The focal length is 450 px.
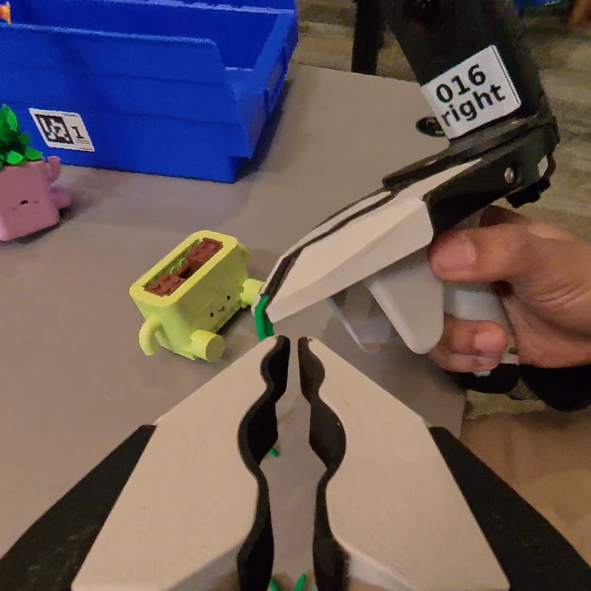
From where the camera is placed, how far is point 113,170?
40.5 centimetres

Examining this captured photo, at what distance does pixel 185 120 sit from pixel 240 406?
0.300 meters

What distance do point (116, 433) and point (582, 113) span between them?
209.9cm

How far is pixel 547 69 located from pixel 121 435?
2364mm

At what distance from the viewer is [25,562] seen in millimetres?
61

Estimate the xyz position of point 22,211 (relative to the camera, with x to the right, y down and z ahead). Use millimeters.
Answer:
(-185, -51, 328)

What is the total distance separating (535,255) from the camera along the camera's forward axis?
187 mm

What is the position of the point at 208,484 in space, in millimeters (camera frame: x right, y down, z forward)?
(-16, 34, 76)

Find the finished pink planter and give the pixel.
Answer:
[5,200]

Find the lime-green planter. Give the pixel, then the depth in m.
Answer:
(193,297), 0.250 m

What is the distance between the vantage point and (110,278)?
31.8 cm

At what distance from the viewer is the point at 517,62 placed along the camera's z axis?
220 mm

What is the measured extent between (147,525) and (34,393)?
0.226m

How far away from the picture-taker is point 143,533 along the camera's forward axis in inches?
2.61

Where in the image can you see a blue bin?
(140, 36)

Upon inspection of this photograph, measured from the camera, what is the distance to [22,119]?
1.255 ft

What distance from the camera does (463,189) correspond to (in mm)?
165
